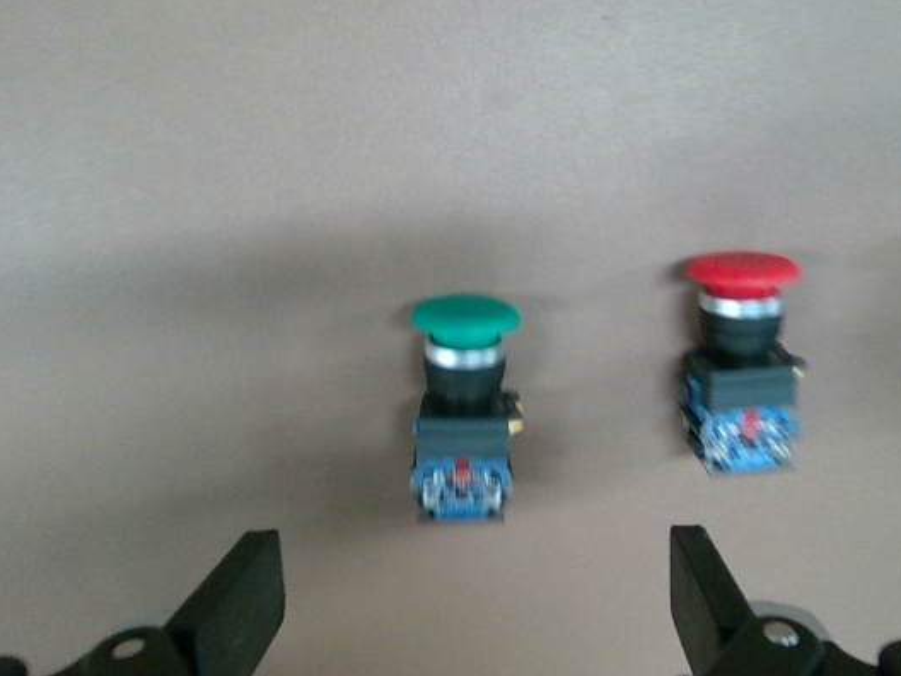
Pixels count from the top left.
> To crop the green-capped button at 459,321 out of this picture while leaving the red-capped button at 741,277 in, which edge, left or right, should the crop come from?
Left.
> If a flashlight at the green-capped button at 459,321 were aimed straight at the red-capped button at 741,277, which way across the photo would its beam point, right or left?
Right.
